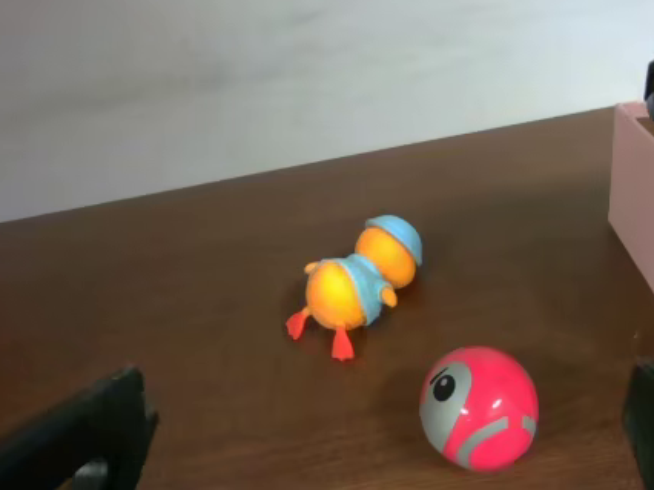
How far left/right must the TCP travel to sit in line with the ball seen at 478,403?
Right 39 millimeters.
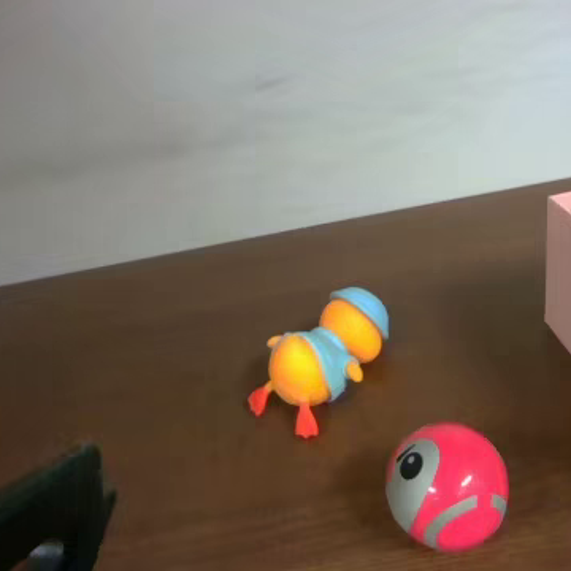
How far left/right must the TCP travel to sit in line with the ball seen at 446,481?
Right 39 millimeters.
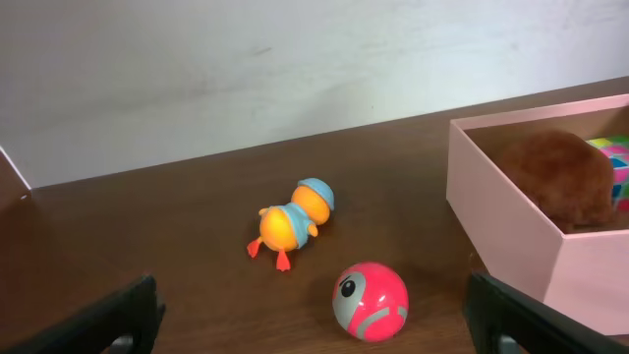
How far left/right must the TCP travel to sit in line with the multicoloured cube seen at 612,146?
Right 300 millimeters.
